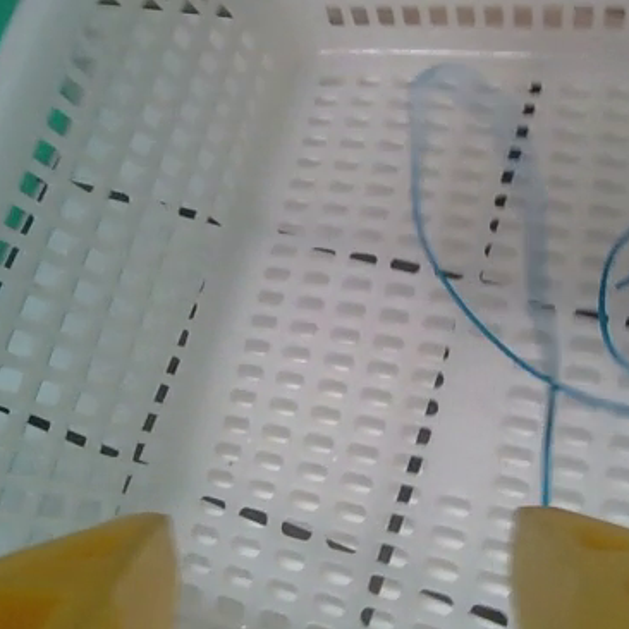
Would the white basket at (165, 301) be cut away before the middle if you cropped the photo bit by bit from its right side? -> no
Where would the white basket at (165, 301) land, bottom or top, once the image is given a quarter-turn clockwise? -> top
